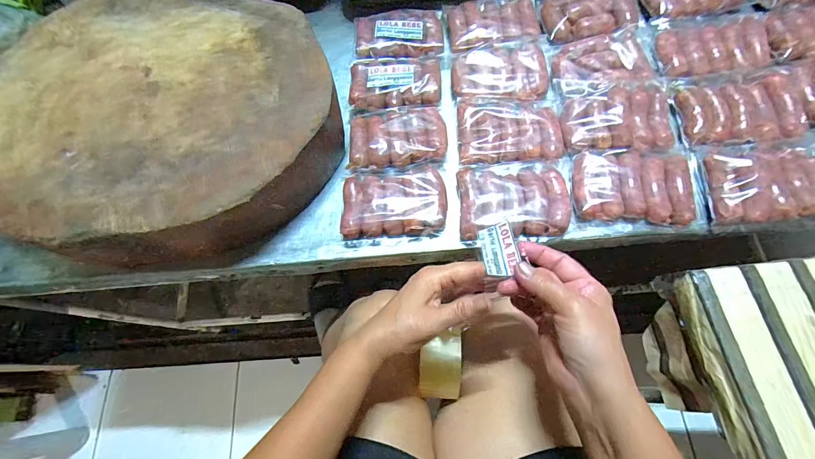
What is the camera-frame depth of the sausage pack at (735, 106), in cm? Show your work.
Opposite edges: (679, 118), (814, 99)
Physical span across the view ≈ 17.2 cm
Span in the image = √((814 − 679)² + (118 − 99)²) = 136 px
Focal length ≈ 360 px
Depth = focal length × physical span / span in the image = 360 × 17.2 / 136 = 45.5 cm
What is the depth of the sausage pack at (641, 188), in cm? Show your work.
Opposite edges: (571, 184), (693, 191)
Physical span across the view ≈ 14.6 cm
Span in the image = √((693 − 571)² + (191 − 184)²) = 122 px
Depth = focal length × physical span / span in the image = 360 × 14.6 / 122 = 43.1 cm
